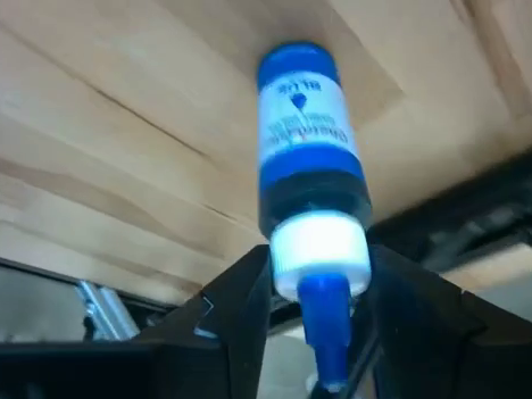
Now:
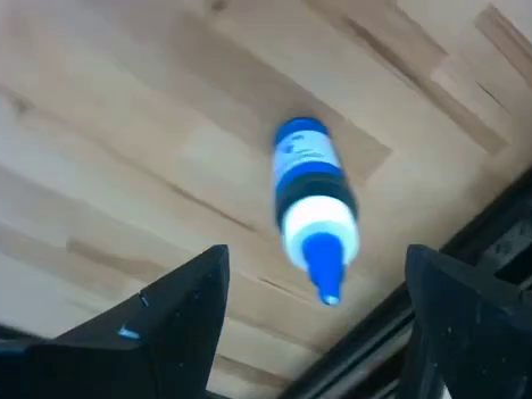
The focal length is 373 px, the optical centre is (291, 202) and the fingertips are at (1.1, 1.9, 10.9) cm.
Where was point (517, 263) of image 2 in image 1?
[488, 237]
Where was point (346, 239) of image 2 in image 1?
[355, 282]
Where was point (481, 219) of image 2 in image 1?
[468, 188]
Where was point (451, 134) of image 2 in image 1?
[482, 87]
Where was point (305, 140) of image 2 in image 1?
[322, 95]
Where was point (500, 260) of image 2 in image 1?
[476, 232]
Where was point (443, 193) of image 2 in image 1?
[443, 152]
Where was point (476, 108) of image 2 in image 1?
[524, 61]
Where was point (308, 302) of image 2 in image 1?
[249, 229]
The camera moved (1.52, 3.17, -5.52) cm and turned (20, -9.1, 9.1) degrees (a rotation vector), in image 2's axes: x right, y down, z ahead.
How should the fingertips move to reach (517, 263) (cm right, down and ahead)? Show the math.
Same point in image 1: (488, 237)
Lens distortion: small
Without the rotation = (488, 237) rotated by (-20, 9.1, -9.1) degrees = (610, 345)
Disparity in x = 610 − 517 = 93 px
Pixels from centre = 610 − 291 = 319 px
Depth = (focal length × move right − pixels from centre × move ahead) ÷ disparity = (373 × 1.52 − 319 × (-5.52)) ÷ 93 = (566.96 − (-1760.88)) ÷ 93 = 2327.84 ÷ 93 = 25.0 cm
Right of the camera ≈ 15.3 cm
Down from the camera ≈ 4.1 cm
Offset = (right, down, depth) − fingertips = (15.3, 4.1, 25.0) − (1.1, 1.9, 10.9) = (14.2, 2.2, 14.1) cm
Between the fingers? no
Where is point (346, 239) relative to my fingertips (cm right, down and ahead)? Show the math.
Same point in image 1: (355, 282)
Lens distortion: small
Without the rotation = (355, 282) rotated by (-20, 9.1, -9.1) degrees = (460, 424)
Disparity in y = 424 − 239 = 185 px
Pixels from centre = 424 − 202 = 222 px
Depth = (focal length × move down − pixels from centre × move ahead) ÷ disparity = (373 × 3.17 − 222 × (-5.52)) ÷ 185 = (1182.41 − (-1225.44)) ÷ 185 = 2407.85 ÷ 185 = 13.0 cm
Right of the camera = (x − centre x) × depth ÷ focal length = (346 − 291) × 13.0 ÷ 373 = 1.9 cm
Down from the camera = (y − centre y) × depth ÷ focal length = (239 − 202) × 13.0 ÷ 373 = 1.3 cm
Offset = (right, down, depth) − fingertips = (1.9, 1.3, 13.0) − (1.1, 1.9, 10.9) = (0.8, -0.6, 2.1) cm
Between the fingers? no
